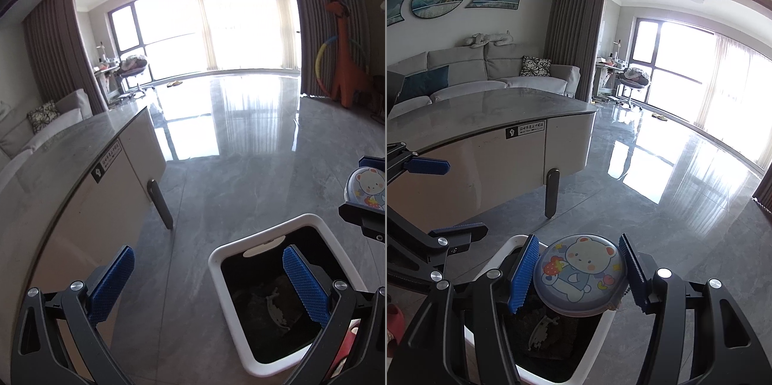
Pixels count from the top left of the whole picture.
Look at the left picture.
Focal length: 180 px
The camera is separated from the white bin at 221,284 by 21.4 centimeters.
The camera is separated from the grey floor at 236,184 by 72.4 centimeters.
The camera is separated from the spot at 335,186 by 58.6 centimeters.
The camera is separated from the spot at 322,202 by 55.3 centimeters.
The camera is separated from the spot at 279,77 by 224.3 centimeters.
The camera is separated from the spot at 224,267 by 25.4 centimeters.
